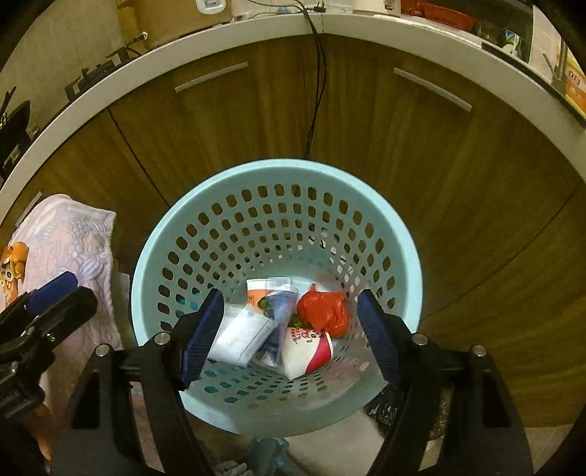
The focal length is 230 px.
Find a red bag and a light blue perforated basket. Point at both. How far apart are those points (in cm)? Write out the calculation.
Red bag: pixel (324, 311), depth ≈ 32.2 cm
Light blue perforated basket: pixel (278, 204), depth ≈ 29.3 cm
Gap across the image ≈ 16.7 cm
Depth gap = 32.2 - 29.3 = 2.9 cm
Straight-line distance = sqrt(gap across the image^2 + depth gap^2) = sqrt(16.7^2 + 2.9^2) = 16.9 cm
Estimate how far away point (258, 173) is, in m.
0.255
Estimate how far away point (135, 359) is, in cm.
6.1
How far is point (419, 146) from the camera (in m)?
0.320
